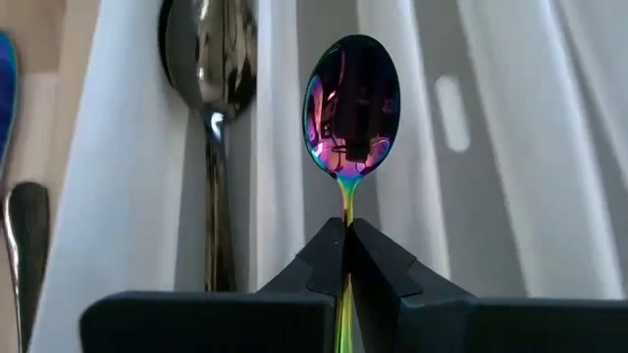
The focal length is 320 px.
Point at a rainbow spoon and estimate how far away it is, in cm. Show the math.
Pixel: (350, 106)
Edge pixels: (303, 130), (396, 130)
Size in the image = 396 − 303 = 93 px
Real size ≈ 3.3 cm
Distance from the camera = focal length × real size / size in the image = 320 × 3.3 / 93 = 11.4 cm
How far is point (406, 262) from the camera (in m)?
0.072
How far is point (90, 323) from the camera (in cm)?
3.5
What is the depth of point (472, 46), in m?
0.170
